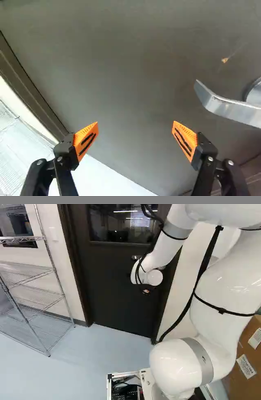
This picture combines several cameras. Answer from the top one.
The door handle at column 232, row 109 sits 0.109 meters from the camera.
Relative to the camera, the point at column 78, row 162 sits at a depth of 0.120 meters.
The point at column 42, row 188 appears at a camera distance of 0.085 meters.
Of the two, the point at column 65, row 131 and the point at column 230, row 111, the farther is the point at column 65, row 131.
